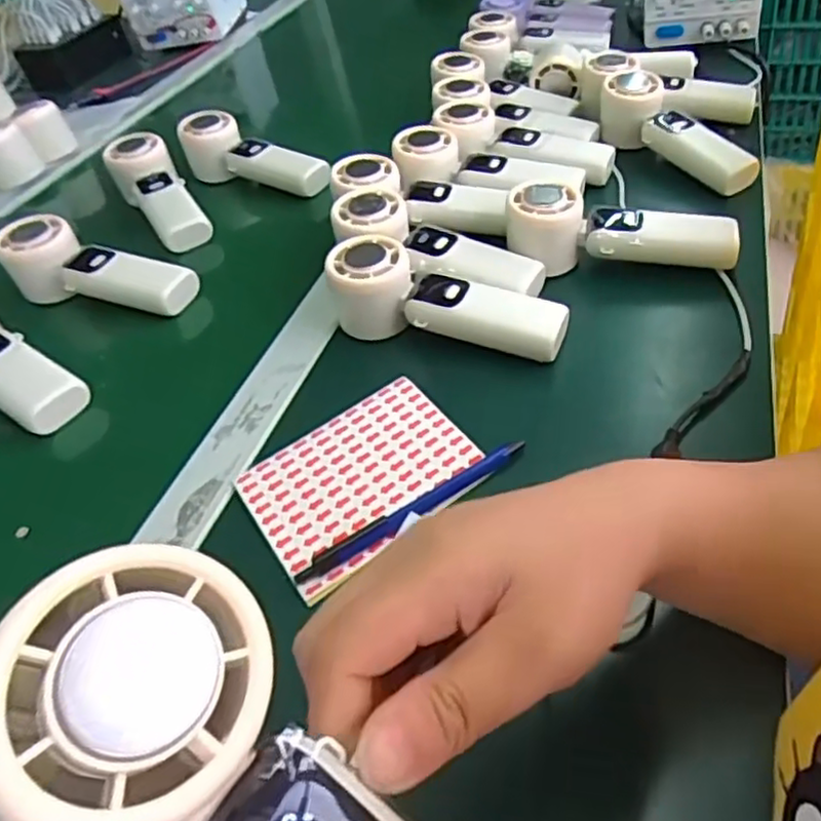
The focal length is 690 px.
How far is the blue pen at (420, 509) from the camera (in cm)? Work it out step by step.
Edges: (294, 582), (525, 446)
Physical span parallel to the image plane ~ 14.5 cm
Span in pixels = sqrt((525 - 294)**2 + (582 - 446)**2) = 268 px
Depth = focal length * physical span / span in pixels = 690 * 14.5 / 268 = 37.3 cm
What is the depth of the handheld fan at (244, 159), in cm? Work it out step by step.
Edges: (179, 142), (329, 164)
Physical span parallel to the image plane ~ 15.1 cm
Span in pixels = sqrt((329 - 179)**2 + (164 - 142)**2) = 152 px
Depth = focal length * physical span / span in pixels = 690 * 15.1 / 152 = 68.5 cm
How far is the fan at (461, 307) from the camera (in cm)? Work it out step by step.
Edges: (327, 283), (569, 312)
Physical span parallel to the image plane ~ 16.5 cm
Span in pixels = sqrt((569 - 327)**2 + (312 - 283)**2) = 244 px
Depth = focal length * physical span / span in pixels = 690 * 16.5 / 244 = 46.7 cm
